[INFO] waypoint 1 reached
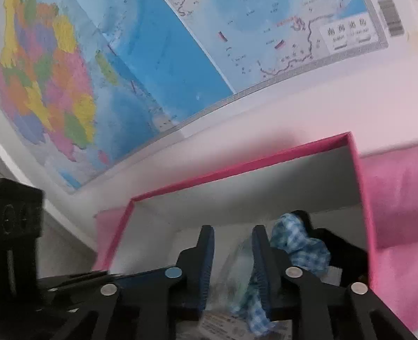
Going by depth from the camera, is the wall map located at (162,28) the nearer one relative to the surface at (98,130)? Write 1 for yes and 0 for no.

1

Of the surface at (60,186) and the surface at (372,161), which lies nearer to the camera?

surface at (372,161)

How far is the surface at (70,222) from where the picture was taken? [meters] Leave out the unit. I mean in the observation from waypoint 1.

1.220

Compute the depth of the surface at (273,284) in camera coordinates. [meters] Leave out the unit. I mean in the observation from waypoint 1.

0.070

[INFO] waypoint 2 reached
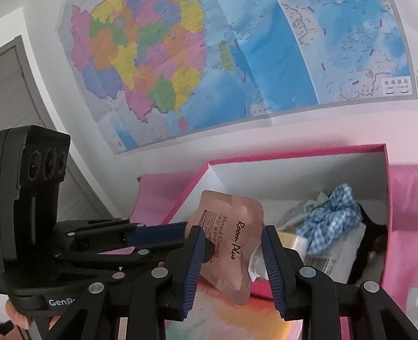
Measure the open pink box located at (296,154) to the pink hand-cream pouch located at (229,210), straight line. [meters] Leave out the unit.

0.161

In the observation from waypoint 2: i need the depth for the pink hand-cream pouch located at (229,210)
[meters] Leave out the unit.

0.143

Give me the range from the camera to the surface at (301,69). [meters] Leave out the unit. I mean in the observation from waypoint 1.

0.137

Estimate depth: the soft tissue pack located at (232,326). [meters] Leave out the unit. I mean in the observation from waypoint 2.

0.161

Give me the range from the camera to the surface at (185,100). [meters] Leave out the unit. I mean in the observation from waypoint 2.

0.388

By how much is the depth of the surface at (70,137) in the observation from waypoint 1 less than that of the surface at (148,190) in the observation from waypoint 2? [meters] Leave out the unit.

0.280

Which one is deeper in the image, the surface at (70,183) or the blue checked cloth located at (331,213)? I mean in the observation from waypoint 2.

surface at (70,183)

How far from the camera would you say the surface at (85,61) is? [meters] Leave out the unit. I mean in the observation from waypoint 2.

0.545

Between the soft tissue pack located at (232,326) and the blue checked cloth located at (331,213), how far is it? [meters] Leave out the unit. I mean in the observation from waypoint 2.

0.141

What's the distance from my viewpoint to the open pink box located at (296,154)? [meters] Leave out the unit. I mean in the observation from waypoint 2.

0.262

